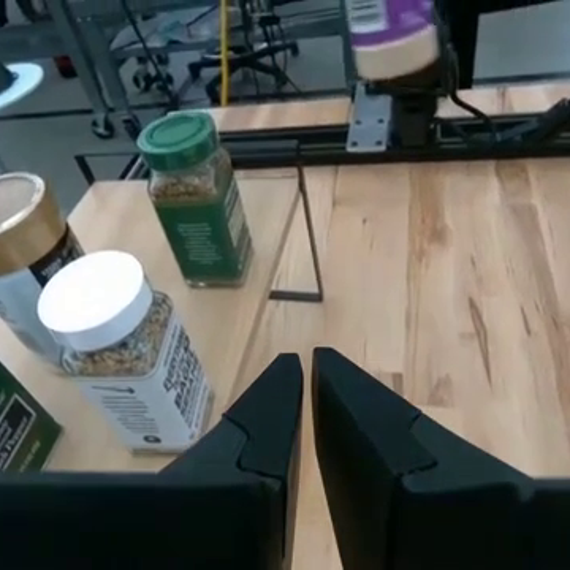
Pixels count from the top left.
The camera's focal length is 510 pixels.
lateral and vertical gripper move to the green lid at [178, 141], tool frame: Left: 5.6 centimeters, up: 3.6 centimeters
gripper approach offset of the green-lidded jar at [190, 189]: 19.6 centimeters
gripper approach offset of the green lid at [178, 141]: 19.3 centimeters
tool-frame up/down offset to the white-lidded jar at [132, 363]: Down: 4.4 centimeters
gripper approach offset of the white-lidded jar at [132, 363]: 9.0 centimeters
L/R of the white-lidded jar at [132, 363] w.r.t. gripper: Left
